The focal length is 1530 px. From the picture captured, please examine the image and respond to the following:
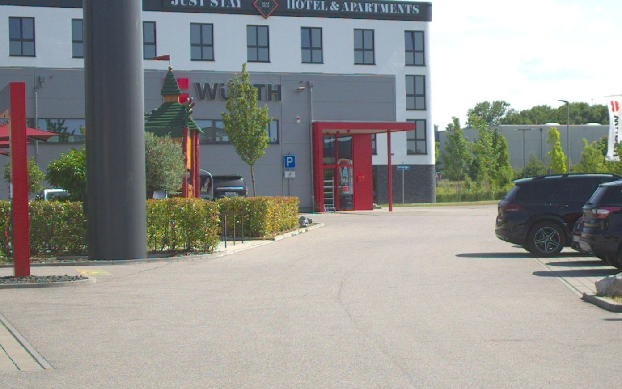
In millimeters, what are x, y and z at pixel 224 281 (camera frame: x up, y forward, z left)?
(-1438, 25461, 1435)

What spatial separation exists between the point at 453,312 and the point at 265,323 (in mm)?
2758

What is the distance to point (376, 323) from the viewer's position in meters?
18.2

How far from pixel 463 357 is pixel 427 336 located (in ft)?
6.73

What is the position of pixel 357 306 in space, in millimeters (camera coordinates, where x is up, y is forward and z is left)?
(-1502, 20692, -621)

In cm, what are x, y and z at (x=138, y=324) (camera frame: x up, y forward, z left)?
(-152, 1810, 203)

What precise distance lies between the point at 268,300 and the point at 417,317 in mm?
3480

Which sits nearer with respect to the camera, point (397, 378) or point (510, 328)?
point (397, 378)

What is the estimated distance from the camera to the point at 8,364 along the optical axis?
559 inches

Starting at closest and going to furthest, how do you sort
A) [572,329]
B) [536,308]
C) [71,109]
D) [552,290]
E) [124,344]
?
[124,344] < [572,329] < [536,308] < [552,290] < [71,109]

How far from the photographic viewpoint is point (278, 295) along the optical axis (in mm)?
22374

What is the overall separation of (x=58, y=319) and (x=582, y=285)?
30.6 feet

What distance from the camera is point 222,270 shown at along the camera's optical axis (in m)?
28.0

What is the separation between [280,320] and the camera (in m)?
18.5

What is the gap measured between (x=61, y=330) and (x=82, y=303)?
3.60 metres

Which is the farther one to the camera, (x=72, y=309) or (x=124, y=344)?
(x=72, y=309)

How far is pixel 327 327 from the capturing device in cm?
1749

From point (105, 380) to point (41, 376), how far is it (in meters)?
0.69

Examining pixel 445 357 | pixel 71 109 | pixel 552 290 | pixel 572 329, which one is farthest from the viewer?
pixel 71 109

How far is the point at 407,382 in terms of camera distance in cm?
1259

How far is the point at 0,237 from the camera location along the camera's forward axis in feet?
101

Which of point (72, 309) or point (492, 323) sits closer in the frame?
point (492, 323)

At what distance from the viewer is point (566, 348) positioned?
49.9 feet
